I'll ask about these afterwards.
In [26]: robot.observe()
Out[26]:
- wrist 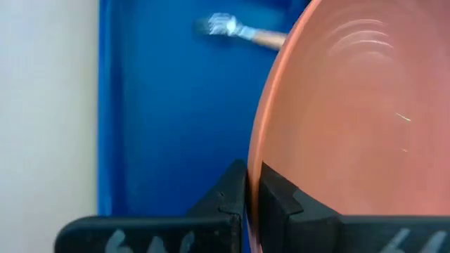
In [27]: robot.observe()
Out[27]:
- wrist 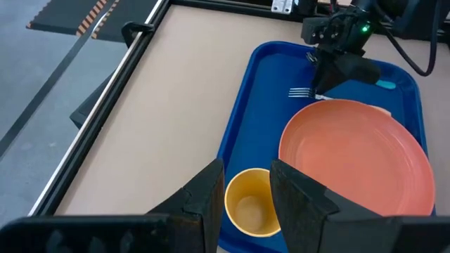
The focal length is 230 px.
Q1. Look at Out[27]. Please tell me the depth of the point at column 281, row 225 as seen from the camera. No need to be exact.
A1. about 3 in

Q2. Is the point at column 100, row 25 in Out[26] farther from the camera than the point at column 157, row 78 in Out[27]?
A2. nope

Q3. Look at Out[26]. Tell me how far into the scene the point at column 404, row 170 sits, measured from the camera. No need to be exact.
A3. about 6 in

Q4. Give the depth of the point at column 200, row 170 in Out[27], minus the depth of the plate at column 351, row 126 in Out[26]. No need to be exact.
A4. 11 in

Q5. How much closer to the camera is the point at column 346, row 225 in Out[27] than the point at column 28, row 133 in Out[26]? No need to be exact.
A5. 5 in

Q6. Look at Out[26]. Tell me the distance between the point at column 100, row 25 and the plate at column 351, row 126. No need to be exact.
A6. about 10 in

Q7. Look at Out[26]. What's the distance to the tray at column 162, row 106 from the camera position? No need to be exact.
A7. about 9 in

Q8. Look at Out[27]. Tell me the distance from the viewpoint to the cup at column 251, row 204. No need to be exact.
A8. about 15 in

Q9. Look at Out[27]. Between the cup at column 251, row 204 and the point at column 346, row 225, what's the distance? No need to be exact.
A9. about 13 in

